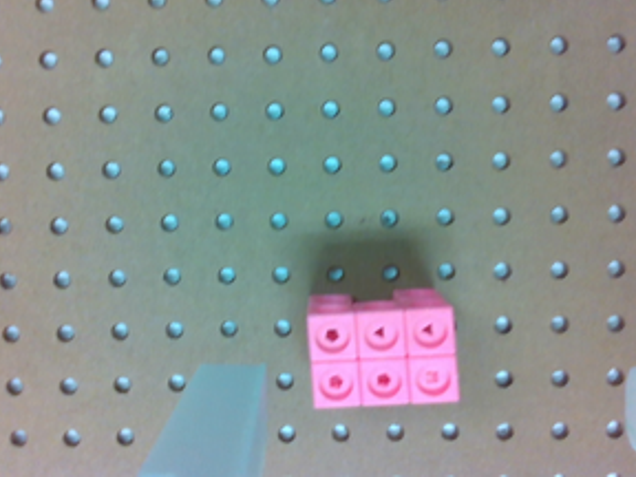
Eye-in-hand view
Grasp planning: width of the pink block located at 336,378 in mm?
19mm.

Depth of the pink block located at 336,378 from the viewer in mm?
279mm.

